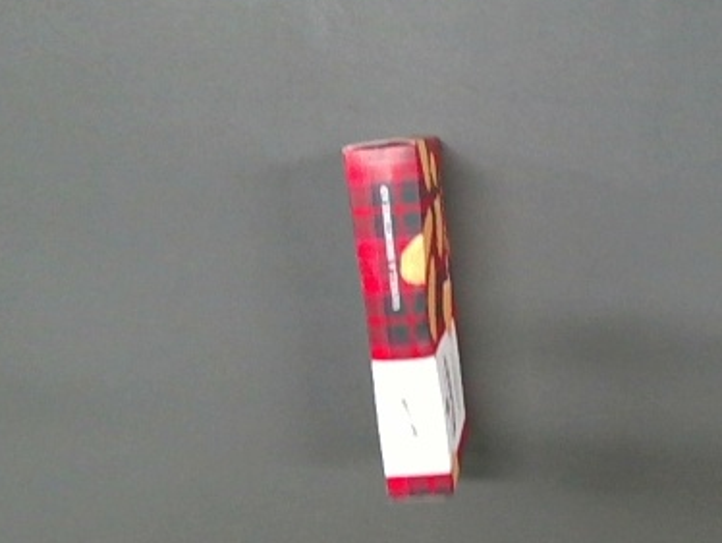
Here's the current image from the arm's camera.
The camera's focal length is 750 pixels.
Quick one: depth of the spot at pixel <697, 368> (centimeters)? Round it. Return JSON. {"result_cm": 50}
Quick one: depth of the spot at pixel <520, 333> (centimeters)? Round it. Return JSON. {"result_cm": 52}
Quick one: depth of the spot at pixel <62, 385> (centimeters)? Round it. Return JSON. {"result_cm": 60}
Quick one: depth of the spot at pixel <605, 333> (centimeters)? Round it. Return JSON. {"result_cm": 51}
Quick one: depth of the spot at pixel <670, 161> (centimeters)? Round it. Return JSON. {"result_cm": 48}
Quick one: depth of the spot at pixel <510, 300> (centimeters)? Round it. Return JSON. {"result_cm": 52}
